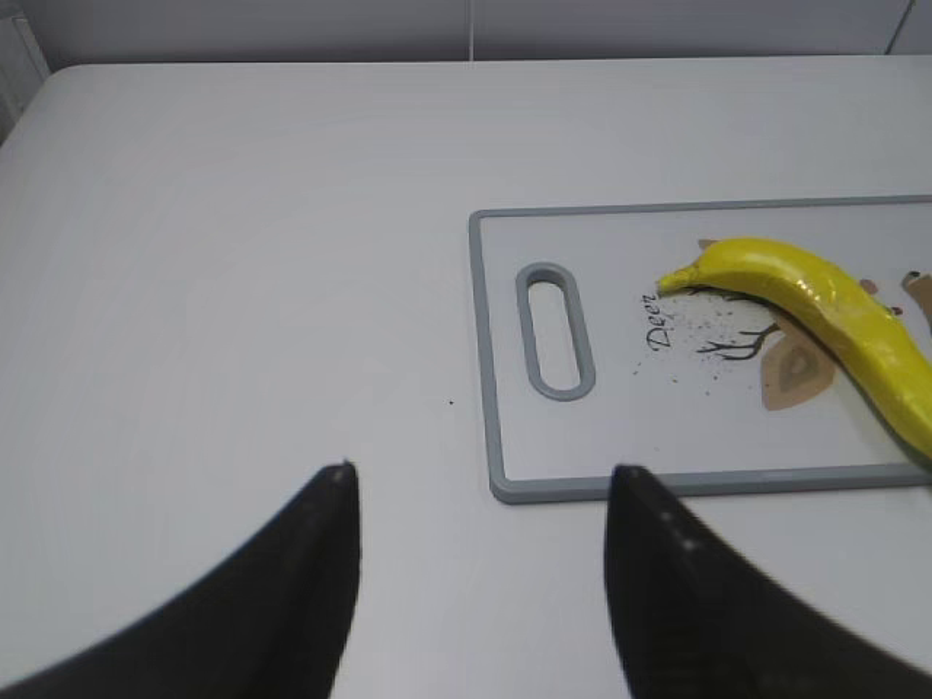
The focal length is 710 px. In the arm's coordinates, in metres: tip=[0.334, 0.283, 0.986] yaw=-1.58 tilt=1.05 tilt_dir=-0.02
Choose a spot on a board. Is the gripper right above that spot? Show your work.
Board: pixel (495, 366)
Where the gripper would land: below the image
Offset right in the image ≈ 0.017 m
Offset up in the image ≈ 0.208 m
Image right, in the arm's axes = (cos(yaw), sin(yaw)) = (cos(-1.58), sin(-1.58)) = (-0.009, -1.000)
Image up, in the arm's axes = (-sin(yaw), cos(yaw)) = (1.000, -0.009)
Move = offset right · image right + offset up · image up = 0.017 · (-0.009, -1.000) + 0.208 · (1.000, -0.009) = (0.208, -0.019) m
New position = tip + move = (0.334, 0.283) + (0.208, -0.019) = (0.542, 0.264) m
Distance to move = √(0.208² + (-0.019)²) = 0.209 m
Lined up (within 0.02 m)? 0.209 ≥ 0.02, so no
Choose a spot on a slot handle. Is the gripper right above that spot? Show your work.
Slot handle: pixel (557, 329)
Where the gripper would land: below the image
Offset right in the image ≈ 0.057 m
Offset up in the image ≈ 0.240 m
Image right, in the arm's axes = (cos(yaw), sin(yaw)) = (cos(-1.58), sin(-1.58)) = (-0.009, -1.000)
Image up, in the arm's axes = (-sin(yaw), cos(yaw)) = (1.000, -0.009)
Move = offset right · image right + offset up · image up = 0.057 · (-0.009, -1.000) + 0.240 · (1.000, -0.009) = (0.239, -0.059) m
New position = tip + move = (0.334, 0.283) + (0.239, -0.059) = (0.573, 0.224) m
Distance to move = √(0.239² + (-0.059)²) = 0.246 m
Lined up (within 0.02 m)? 0.246 ≥ 0.02, so no
